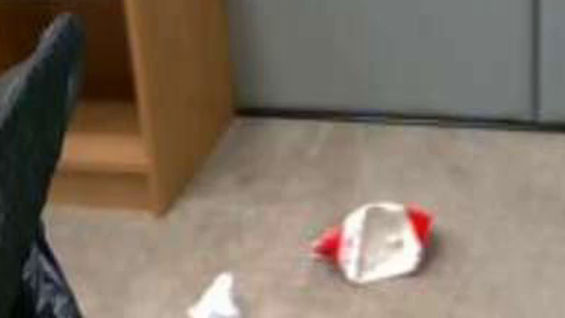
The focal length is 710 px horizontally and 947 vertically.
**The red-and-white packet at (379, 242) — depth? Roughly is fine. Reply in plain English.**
The red-and-white packet at (379, 242) is at a depth of 0.92 m.

